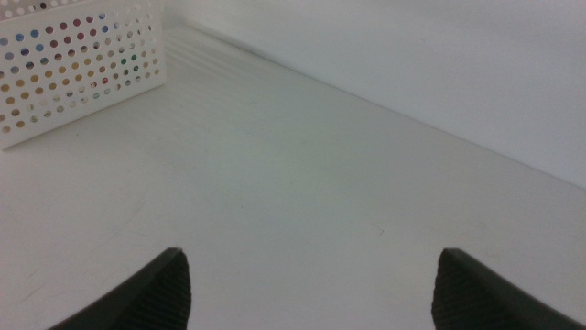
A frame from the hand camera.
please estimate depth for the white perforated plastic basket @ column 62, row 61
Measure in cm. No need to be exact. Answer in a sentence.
The depth is 49 cm.

